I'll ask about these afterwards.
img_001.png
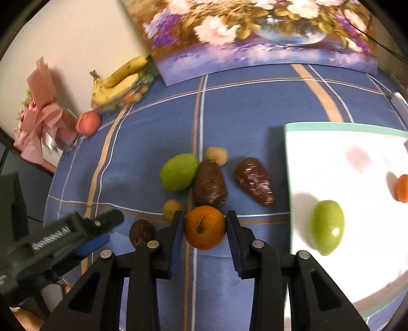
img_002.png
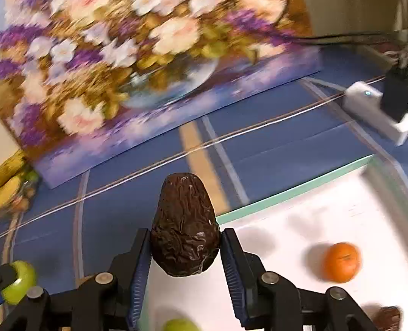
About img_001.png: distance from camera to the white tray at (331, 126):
135 millimeters
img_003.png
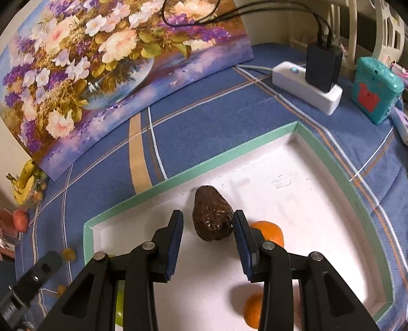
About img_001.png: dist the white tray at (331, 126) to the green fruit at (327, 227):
122 millimeters
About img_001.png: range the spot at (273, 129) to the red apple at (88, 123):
459 millimeters
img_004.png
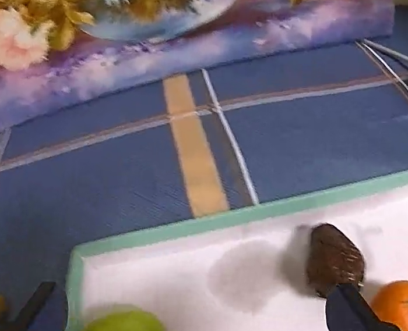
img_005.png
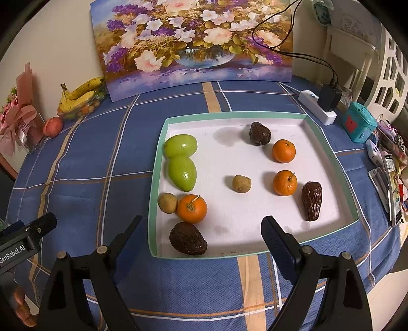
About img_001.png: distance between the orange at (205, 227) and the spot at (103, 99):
417 millimeters
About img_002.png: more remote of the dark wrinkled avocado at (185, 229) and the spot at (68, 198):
the spot at (68, 198)
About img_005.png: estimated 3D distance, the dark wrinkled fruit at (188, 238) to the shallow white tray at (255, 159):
159 millimeters
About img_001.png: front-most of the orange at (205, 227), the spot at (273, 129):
the orange at (205, 227)
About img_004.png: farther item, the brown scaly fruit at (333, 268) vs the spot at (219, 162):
the spot at (219, 162)
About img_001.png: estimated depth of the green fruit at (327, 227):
95 millimeters
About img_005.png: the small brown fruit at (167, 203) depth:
191 millimeters
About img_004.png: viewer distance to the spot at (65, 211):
279 millimeters
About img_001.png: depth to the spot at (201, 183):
160 millimeters
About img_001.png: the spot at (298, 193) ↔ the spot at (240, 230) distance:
97 millimeters
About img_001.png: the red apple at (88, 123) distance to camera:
342 millimeters
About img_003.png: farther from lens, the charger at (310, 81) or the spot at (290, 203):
the charger at (310, 81)
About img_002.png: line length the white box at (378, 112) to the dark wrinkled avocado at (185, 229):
315 millimeters
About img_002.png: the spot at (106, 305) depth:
62 millimeters
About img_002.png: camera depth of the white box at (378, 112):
254 millimeters
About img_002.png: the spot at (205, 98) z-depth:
376 millimeters
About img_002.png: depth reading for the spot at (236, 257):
90 millimeters
